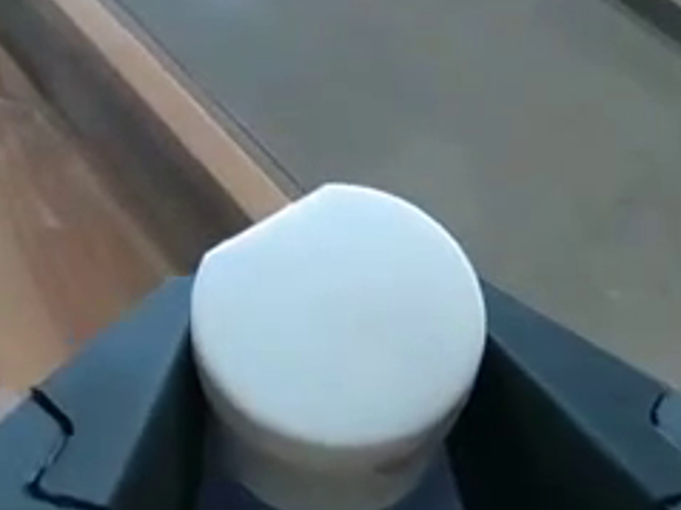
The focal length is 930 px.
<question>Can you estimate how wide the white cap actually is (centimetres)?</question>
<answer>2.8 centimeters.</answer>
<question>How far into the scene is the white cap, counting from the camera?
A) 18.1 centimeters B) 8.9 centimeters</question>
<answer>B)</answer>
